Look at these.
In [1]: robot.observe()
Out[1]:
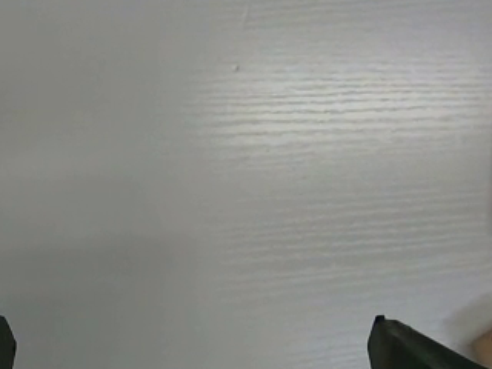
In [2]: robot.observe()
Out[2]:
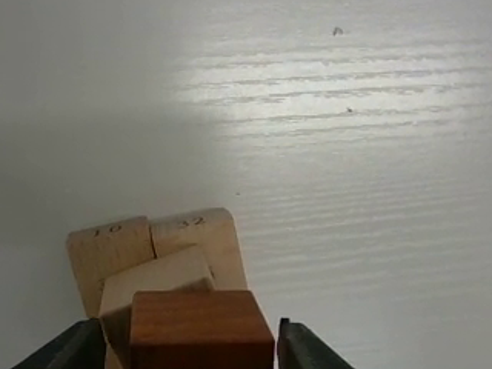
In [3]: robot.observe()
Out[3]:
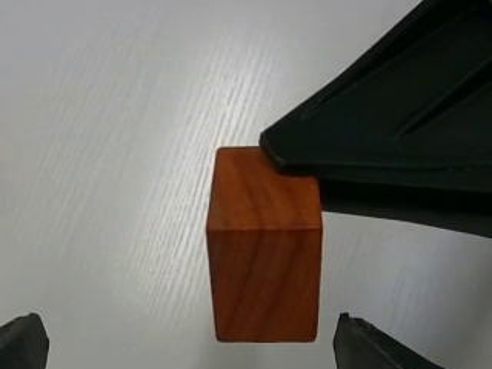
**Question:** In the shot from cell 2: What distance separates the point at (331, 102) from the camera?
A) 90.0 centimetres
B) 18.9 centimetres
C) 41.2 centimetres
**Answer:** B)

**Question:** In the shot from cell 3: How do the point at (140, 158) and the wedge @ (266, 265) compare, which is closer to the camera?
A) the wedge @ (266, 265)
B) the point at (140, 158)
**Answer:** A)

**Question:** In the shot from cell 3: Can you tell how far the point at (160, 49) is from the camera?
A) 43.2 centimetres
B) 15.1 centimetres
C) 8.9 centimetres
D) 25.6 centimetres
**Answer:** A)

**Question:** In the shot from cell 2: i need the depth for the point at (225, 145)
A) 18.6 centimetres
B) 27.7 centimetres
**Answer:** A)

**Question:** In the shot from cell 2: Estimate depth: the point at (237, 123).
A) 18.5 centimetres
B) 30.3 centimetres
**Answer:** A)

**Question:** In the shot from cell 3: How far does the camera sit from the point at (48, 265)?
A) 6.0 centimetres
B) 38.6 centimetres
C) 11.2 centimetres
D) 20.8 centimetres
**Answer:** B)

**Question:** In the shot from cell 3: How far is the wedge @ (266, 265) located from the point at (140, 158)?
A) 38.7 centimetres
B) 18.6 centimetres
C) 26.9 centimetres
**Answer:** C)

